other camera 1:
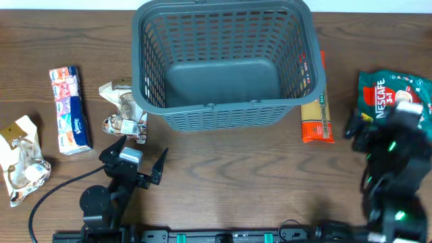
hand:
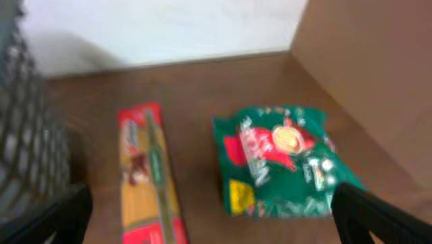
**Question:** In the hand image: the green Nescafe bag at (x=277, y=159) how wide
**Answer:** 20.7 centimetres

